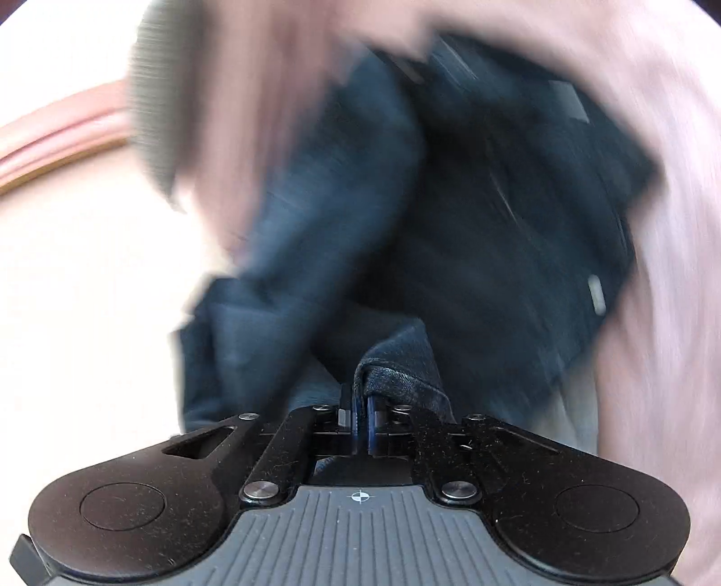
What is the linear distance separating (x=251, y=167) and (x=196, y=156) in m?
0.125

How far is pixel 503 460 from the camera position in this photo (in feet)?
0.208

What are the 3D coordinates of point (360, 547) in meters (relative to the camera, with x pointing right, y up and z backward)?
(0.000, -0.038, -0.043)

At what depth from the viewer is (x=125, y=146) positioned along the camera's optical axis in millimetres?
1302

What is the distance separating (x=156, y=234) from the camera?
3.461ft

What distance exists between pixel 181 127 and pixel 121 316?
0.721 metres

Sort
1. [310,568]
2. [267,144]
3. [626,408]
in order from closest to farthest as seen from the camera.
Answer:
[310,568] < [626,408] < [267,144]

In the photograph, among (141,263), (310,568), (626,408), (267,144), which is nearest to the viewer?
(310,568)

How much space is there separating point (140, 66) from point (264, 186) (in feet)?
0.948

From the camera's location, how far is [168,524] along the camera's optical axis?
4.1 cm

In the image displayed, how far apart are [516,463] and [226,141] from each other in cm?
53.0

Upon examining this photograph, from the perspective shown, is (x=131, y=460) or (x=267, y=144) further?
(x=267, y=144)

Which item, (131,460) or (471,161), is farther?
(471,161)

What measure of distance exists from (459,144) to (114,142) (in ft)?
5.954

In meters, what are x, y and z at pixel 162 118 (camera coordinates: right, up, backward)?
(-0.283, 0.270, -0.366)

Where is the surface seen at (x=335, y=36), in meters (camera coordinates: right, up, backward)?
(-0.028, 0.333, -0.313)

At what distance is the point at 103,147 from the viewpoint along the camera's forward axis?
3.857ft

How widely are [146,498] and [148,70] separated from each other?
0.485m

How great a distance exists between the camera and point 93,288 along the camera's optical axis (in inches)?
34.51

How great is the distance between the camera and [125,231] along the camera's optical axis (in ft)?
3.388

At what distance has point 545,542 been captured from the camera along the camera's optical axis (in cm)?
3.7

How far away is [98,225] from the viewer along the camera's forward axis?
3.332 feet

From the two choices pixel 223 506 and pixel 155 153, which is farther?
pixel 155 153
